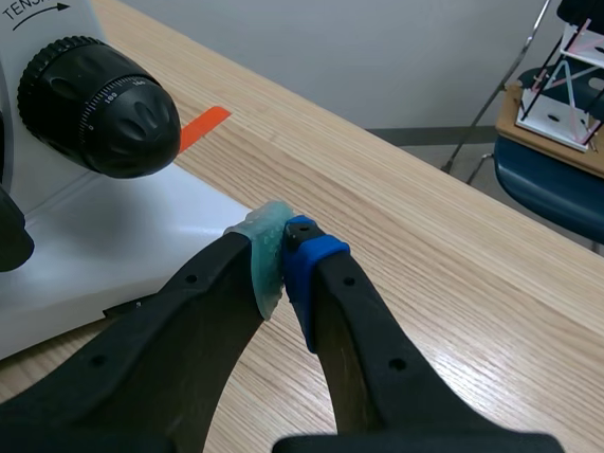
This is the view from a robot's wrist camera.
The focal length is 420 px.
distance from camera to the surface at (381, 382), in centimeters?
6.3cm

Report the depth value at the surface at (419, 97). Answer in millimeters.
1241mm

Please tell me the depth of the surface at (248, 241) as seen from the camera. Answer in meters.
0.108m

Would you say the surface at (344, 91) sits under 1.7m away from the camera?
Yes

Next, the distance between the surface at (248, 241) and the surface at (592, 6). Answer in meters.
1.014m

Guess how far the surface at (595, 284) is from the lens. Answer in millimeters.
320mm

